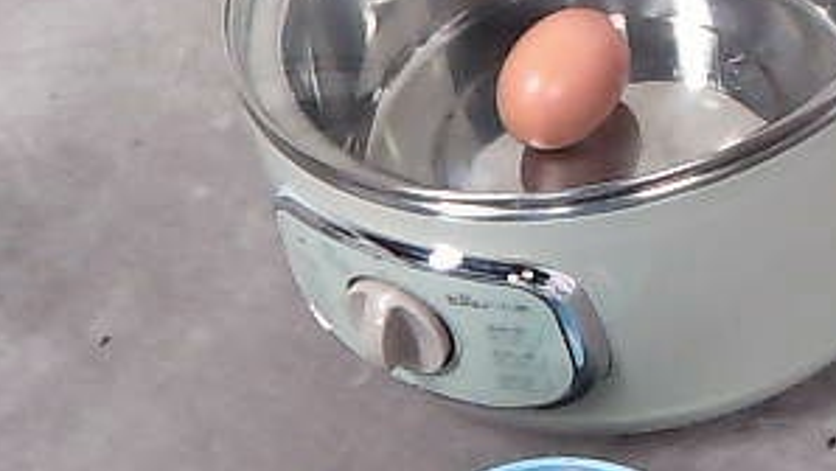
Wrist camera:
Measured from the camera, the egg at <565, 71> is 0.451 meters away.
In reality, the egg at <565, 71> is 0.054 meters wide.
